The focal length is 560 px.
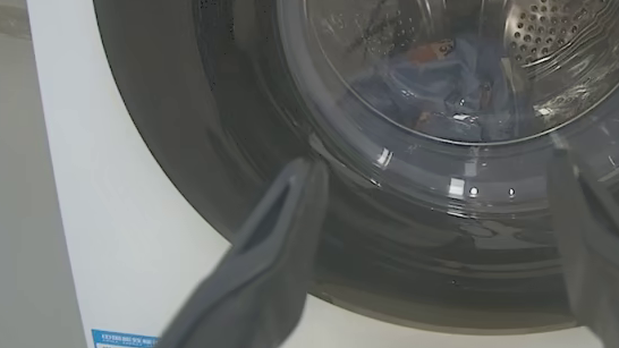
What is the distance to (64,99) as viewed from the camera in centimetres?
40.7

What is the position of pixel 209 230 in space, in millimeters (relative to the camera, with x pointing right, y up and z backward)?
(-71, -40, -456)

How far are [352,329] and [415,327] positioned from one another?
0.258 ft

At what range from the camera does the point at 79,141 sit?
425 mm

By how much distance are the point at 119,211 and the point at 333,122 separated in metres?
0.17

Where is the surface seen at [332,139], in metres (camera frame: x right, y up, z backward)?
(0.016, 0.023, -0.390)

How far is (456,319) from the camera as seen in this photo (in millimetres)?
416

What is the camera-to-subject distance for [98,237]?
0.48 metres

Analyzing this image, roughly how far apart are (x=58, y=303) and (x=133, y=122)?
1.395 feet

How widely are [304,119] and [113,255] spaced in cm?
19.8

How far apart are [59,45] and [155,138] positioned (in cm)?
8.8

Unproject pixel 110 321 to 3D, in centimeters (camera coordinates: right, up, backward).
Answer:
(-15.8, -11.8, -53.7)

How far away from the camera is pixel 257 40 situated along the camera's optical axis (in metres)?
0.35

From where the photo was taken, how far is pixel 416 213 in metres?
0.40

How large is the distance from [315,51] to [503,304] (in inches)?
8.69

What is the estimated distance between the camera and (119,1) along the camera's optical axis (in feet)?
1.03

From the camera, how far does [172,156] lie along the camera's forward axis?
14.81 inches

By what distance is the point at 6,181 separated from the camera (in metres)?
0.87
